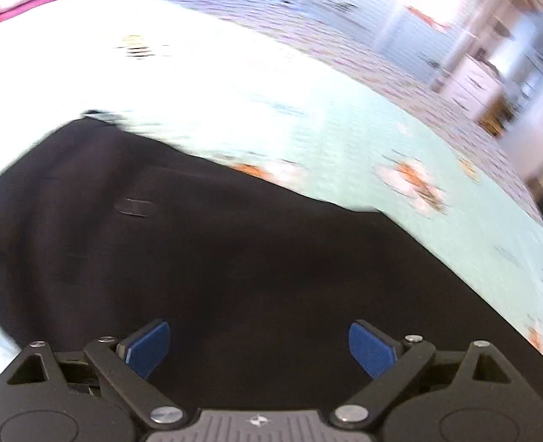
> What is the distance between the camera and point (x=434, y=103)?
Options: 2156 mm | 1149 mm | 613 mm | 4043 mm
1149 mm
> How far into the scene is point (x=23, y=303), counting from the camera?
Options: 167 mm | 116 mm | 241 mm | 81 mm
167 mm
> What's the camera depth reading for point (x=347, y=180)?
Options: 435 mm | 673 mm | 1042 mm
435 mm
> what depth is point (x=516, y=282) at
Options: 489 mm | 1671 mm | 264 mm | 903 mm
489 mm
